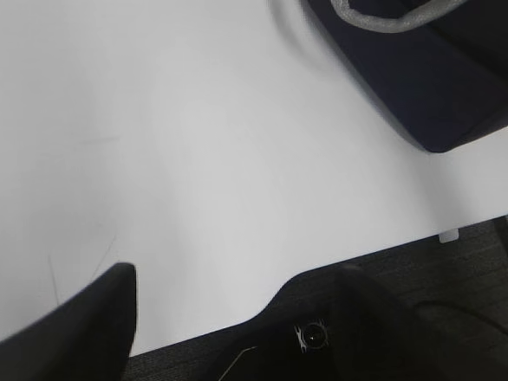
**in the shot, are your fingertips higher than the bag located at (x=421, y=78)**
No.

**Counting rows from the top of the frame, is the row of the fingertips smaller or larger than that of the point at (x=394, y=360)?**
Smaller.

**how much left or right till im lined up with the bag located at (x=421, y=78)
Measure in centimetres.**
Right: 15.9 centimetres.

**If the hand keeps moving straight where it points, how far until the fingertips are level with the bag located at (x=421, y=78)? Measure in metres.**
Approximately 0.280 metres.

